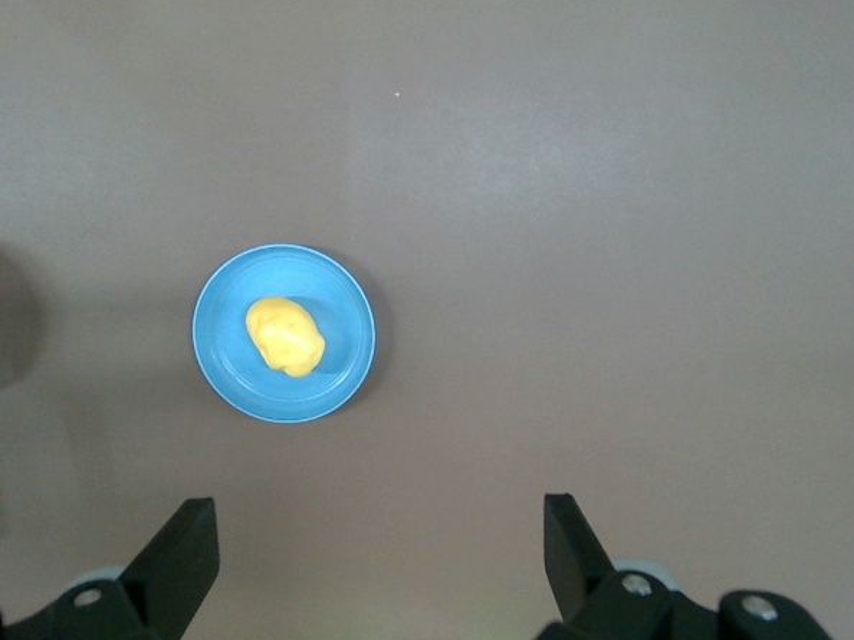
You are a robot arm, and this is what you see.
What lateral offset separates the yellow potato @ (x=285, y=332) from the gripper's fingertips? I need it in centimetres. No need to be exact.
12 to the left
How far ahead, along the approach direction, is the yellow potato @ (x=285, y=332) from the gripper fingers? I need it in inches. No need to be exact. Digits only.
16
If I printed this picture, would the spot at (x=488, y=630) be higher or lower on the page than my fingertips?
lower
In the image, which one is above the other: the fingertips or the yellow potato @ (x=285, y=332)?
the yellow potato @ (x=285, y=332)
